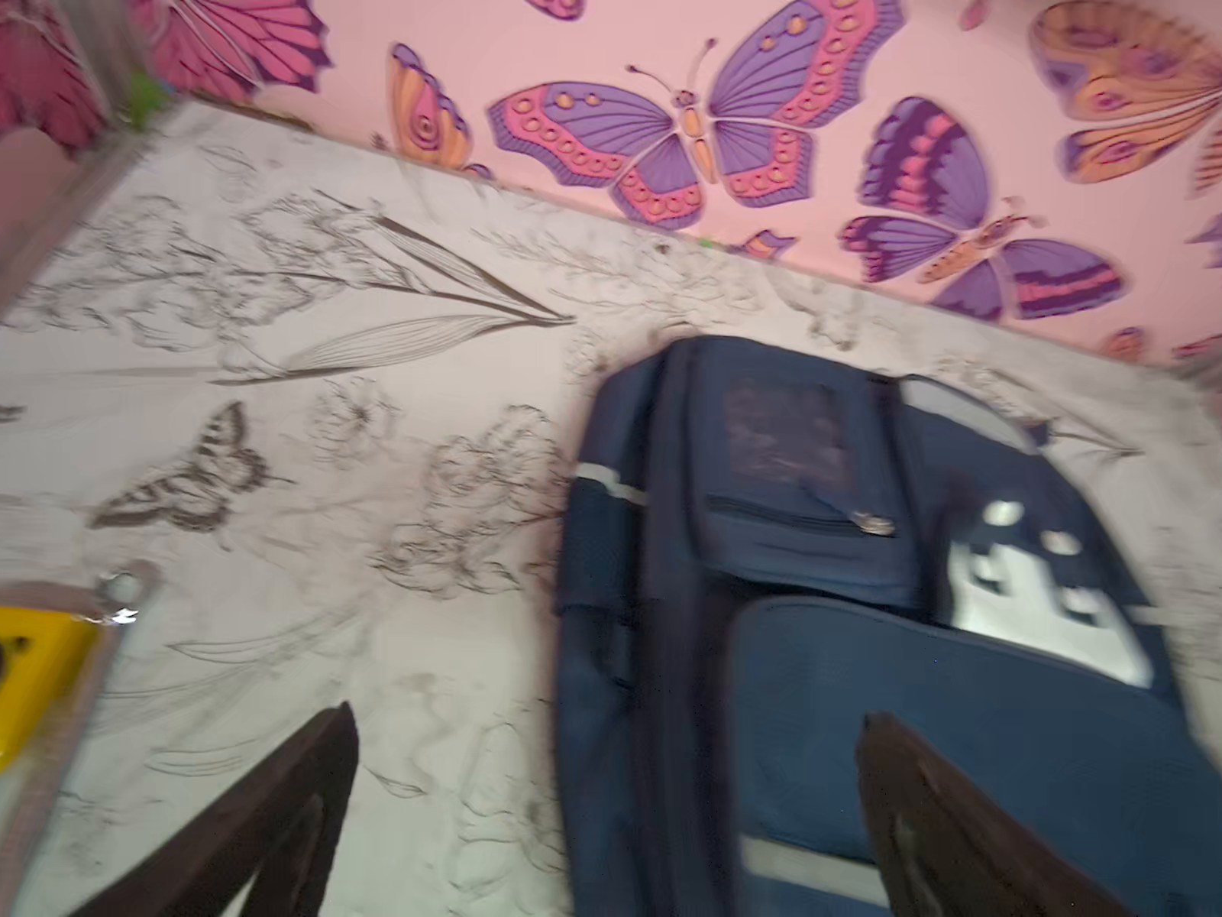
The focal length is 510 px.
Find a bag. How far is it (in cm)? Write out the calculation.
Pixel: (833, 549)
Edges: (560, 626), (1155, 626)
Apparent size = 1155 - 560 = 595 px
Physical size: about 34.4 cm
Distance from the camera = focal length * physical size / apparent size = 510 * 34.4 / 595 = 29.5 cm
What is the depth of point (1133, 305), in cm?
59.2
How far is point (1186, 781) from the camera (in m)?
0.233
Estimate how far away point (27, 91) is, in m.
0.364
